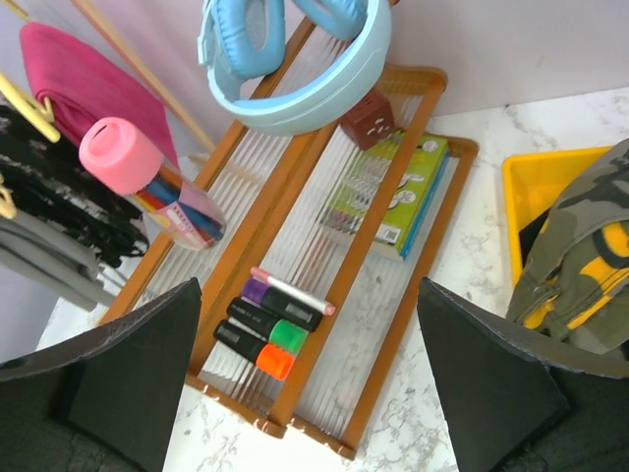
Query: Report the depth value at pixel (x=294, y=164). Answer in mm.
Result: 352
Query: Camera-wise, pixel (x=243, y=26) or pixel (x=272, y=451), which is closer?
Result: pixel (x=243, y=26)
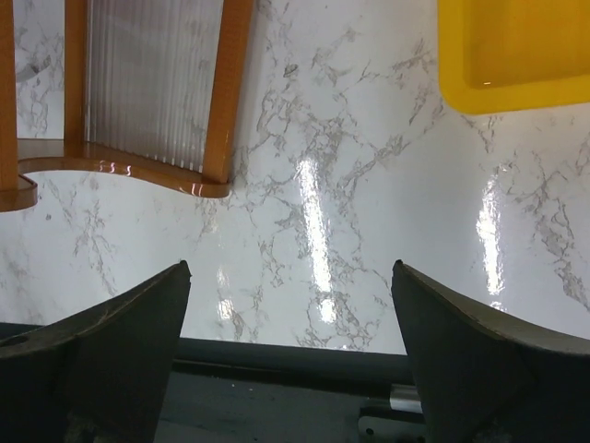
Query: Report the depth value at pixel (x=374, y=318). Answer in mm.
Result: 286
Query: Camera-wise, pixel (x=582, y=89) or pixel (x=392, y=391), which is closer?
Result: pixel (x=582, y=89)
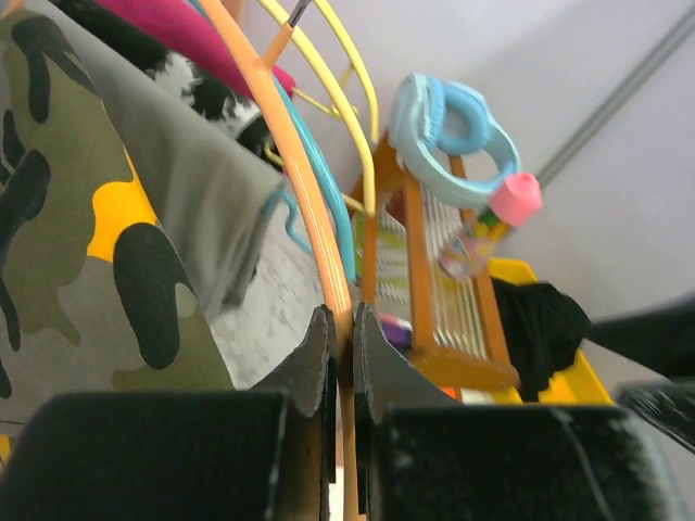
Query: Report the depth value at pixel (x=314, y=77). Answer in mm.
Result: 686
Query: Camera-wise, pixel (x=597, y=28) or pixel (x=168, y=289), which is closer?
Result: pixel (x=168, y=289)
